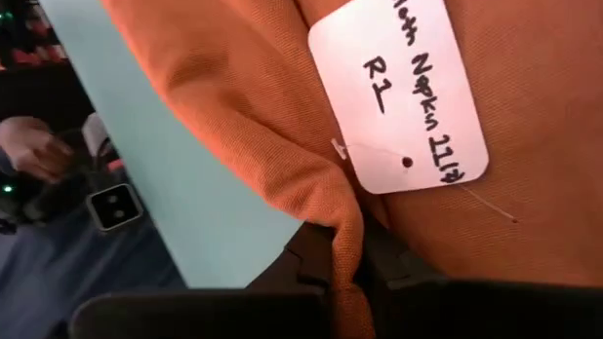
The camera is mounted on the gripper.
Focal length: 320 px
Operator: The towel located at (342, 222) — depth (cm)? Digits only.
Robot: 8.4
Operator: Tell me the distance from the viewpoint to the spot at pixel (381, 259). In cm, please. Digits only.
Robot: 7.0
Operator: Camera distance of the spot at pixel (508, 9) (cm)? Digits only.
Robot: 6.4
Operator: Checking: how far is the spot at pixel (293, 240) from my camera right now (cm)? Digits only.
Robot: 8.0
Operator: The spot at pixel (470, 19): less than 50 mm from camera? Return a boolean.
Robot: False
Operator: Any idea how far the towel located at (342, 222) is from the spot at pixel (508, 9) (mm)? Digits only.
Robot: 60
